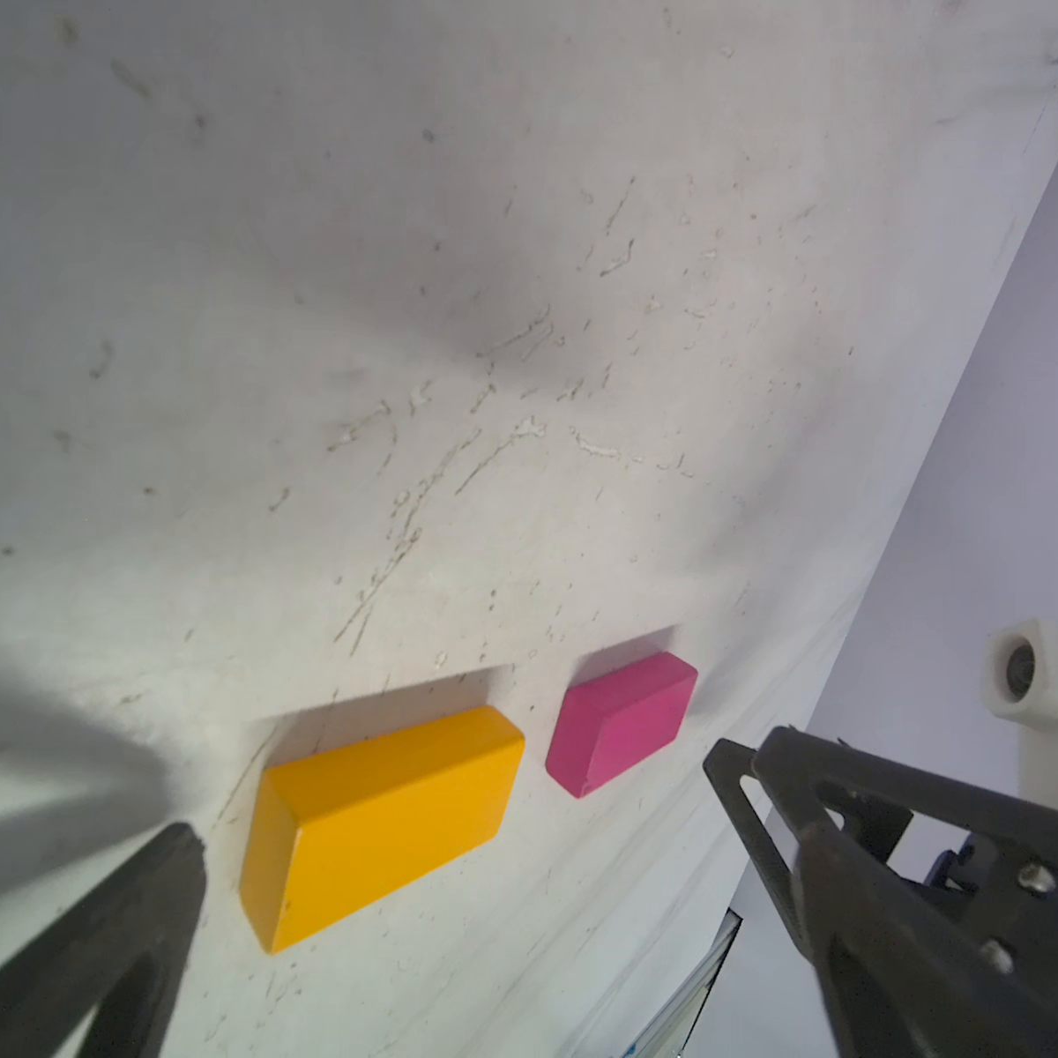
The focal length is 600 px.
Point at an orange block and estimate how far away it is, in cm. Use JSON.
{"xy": [369, 813], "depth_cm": 11.3}
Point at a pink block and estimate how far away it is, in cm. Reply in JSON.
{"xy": [622, 714], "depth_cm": 18.1}
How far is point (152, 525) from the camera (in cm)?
8.3
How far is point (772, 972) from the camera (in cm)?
59.3
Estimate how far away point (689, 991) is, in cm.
54.9
